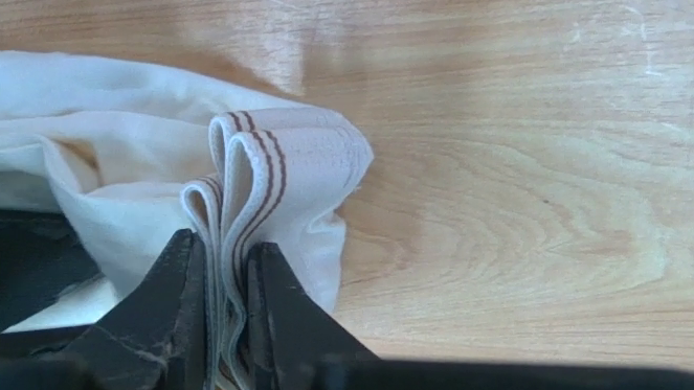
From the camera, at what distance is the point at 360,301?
0.617 feet

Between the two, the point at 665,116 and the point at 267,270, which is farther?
the point at 665,116

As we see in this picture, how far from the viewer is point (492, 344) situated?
0.609 feet

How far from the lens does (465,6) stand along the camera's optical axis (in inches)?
5.98

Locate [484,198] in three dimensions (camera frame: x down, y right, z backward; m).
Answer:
(0.001, 0.032, -0.169)

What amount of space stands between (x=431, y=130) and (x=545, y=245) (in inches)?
1.54

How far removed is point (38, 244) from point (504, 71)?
0.122 metres

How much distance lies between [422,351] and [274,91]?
8.2cm

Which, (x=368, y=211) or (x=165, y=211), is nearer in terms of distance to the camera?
(x=165, y=211)

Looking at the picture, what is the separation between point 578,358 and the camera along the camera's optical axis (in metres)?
0.182

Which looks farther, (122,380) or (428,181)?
(428,181)

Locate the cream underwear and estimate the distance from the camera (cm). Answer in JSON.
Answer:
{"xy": [0, 141], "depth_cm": 16.0}

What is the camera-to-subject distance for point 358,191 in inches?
6.88

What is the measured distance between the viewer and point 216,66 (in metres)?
0.168

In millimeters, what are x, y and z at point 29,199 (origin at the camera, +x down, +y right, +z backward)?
(1, -83, -166)

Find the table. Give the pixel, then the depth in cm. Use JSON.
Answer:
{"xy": [612, 44], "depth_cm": 15.0}

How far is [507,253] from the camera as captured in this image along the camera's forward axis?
0.174 meters

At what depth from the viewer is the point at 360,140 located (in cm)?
15.9

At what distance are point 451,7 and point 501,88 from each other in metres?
0.021
